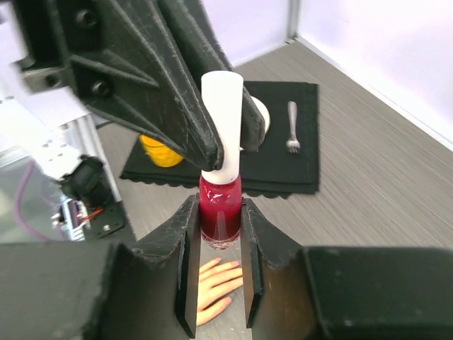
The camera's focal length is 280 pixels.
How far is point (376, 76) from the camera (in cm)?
75.2
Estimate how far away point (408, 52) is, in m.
0.65
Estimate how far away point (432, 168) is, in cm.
59.9
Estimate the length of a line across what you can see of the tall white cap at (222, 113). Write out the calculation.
True size ≈ 4.6 cm
Edge pixels: (222, 71), (222, 184)
Apparent size = 184 - 71 = 113 px
